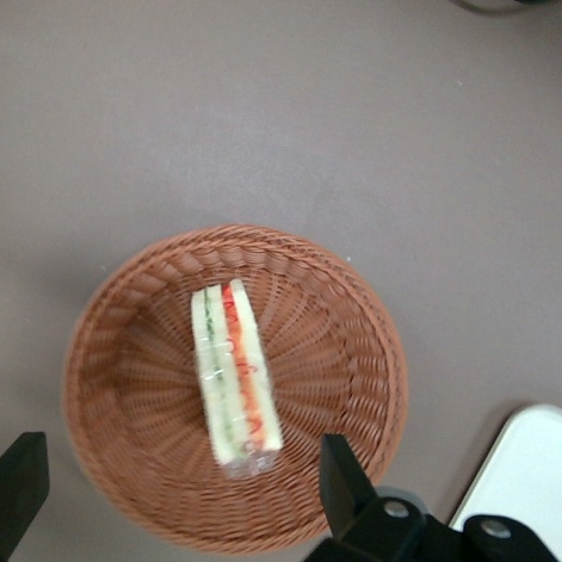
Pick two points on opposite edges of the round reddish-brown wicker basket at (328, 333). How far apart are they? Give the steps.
Actual size ~ 28.8 cm
Edge pixels: (112, 502), (356, 273)
Size in pixels = sqrt((356 - 112)**2 + (502 - 273)**2) = 335 px
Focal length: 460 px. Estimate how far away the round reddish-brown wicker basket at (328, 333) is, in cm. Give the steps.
Depth = focal length * actual size / size in pixels = 460 * 28.8 / 335 = 39.5 cm
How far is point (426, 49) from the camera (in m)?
0.404
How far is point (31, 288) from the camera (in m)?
0.436
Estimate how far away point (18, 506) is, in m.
0.126
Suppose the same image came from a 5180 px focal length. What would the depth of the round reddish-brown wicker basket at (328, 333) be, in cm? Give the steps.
Depth = focal length * actual size / size in pixels = 5180 * 28.8 / 335 = 445.3 cm
